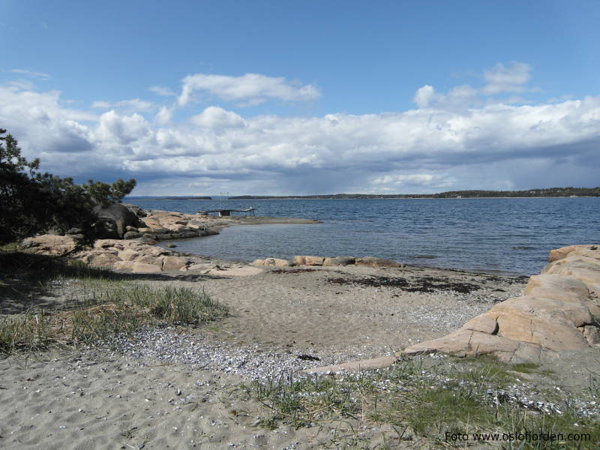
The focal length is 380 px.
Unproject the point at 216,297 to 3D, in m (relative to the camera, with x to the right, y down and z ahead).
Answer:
(-2.65, 2.30, 12.05)

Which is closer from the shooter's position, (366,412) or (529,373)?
(366,412)

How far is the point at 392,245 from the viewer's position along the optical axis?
94.8ft

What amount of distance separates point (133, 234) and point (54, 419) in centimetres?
3130

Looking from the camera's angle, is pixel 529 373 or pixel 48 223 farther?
pixel 48 223

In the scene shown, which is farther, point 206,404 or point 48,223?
point 48,223

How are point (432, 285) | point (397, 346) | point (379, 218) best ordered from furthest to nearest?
point (379, 218) > point (432, 285) > point (397, 346)

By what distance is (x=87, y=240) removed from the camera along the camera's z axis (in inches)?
867

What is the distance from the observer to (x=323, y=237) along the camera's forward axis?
35.4 m

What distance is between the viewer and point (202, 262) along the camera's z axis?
67.8 ft

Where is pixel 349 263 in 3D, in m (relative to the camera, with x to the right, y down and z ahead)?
(2.70, 2.12, 20.91)

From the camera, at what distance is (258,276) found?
16.5 meters

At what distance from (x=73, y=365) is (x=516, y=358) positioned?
6.97m

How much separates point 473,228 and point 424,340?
35273 mm

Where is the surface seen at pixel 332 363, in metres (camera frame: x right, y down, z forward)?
(0.58, 2.47, 6.78)

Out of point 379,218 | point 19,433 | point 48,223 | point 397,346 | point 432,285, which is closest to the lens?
point 19,433

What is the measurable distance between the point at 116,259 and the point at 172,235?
1809 centimetres

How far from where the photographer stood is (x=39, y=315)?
8078 mm

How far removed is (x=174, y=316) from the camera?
8.66 m

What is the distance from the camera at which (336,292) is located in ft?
45.9

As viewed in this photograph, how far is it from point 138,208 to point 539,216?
58.1 metres

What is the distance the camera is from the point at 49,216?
13.1 m

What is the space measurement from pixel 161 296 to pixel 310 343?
4254 mm
